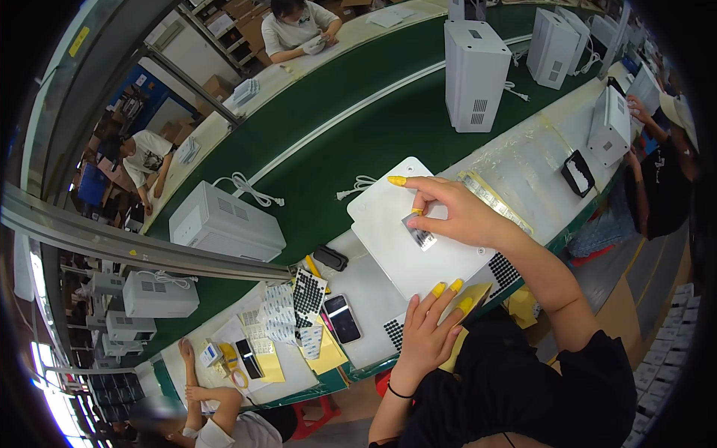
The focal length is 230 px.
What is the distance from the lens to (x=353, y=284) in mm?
664

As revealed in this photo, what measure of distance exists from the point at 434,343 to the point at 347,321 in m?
0.411

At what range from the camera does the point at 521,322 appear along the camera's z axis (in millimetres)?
966

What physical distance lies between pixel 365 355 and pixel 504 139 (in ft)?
2.729

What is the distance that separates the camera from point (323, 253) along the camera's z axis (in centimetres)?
68.5

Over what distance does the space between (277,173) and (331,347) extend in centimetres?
65.3

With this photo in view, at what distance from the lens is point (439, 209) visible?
12.41 inches

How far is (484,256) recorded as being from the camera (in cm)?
28.2

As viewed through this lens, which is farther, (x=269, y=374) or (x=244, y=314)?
(x=244, y=314)

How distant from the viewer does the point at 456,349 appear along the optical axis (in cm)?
39.2

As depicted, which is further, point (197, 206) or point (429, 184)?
point (197, 206)

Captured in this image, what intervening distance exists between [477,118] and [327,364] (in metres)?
0.911

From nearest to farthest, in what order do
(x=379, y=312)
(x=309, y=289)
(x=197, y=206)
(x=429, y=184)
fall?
(x=429, y=184) < (x=197, y=206) < (x=379, y=312) < (x=309, y=289)

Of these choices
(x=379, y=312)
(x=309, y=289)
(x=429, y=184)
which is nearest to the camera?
(x=429, y=184)

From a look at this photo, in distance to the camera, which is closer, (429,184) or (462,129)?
(429,184)

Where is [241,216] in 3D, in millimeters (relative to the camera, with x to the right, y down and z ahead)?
(-331, -22, 595)

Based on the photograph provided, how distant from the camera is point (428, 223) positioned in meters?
0.281

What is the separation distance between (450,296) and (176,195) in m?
1.445

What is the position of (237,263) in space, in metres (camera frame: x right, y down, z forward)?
(-0.365, 0.115, 0.621)

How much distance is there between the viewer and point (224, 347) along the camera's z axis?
0.673 meters

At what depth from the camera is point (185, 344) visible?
0.752 metres

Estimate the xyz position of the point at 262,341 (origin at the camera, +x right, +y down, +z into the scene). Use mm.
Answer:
(-336, 409, 684)

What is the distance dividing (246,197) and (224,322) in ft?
1.667
